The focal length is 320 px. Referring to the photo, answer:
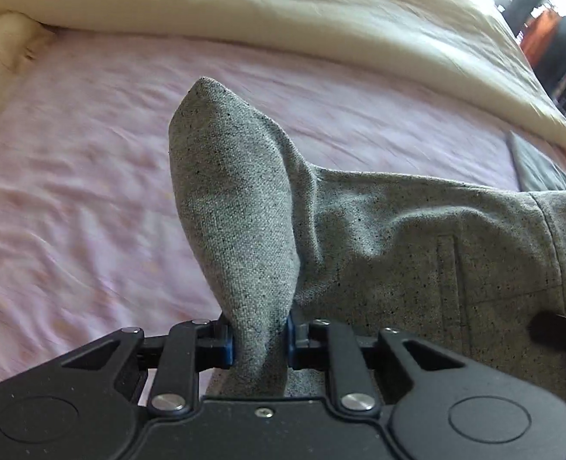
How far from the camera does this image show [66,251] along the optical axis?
0.939 feet

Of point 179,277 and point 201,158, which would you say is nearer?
point 201,158

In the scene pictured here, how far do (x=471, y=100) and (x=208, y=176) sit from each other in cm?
77.5

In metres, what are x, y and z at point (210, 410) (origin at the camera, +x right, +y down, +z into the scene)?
(-0.015, 0.038, 0.059)

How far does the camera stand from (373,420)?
0.057 meters

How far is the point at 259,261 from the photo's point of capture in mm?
123

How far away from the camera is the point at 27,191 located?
30.7 cm

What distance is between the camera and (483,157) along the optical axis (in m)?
0.548

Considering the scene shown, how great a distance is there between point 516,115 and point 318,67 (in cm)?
57.5

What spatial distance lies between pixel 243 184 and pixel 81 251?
257 mm

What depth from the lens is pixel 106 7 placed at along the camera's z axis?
1.488ft

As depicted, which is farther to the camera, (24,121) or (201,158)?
(24,121)

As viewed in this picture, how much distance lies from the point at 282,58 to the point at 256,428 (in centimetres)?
61.4

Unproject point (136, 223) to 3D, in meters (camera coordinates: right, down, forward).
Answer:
(-0.156, -0.008, 0.323)

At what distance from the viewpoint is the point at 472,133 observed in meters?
0.583

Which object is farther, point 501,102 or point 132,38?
point 501,102

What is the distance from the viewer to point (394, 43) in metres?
0.578

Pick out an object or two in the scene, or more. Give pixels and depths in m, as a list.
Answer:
- cream duvet (262, 7): 0.525 m
- pink-sheeted bed (46, 219): 0.297 m
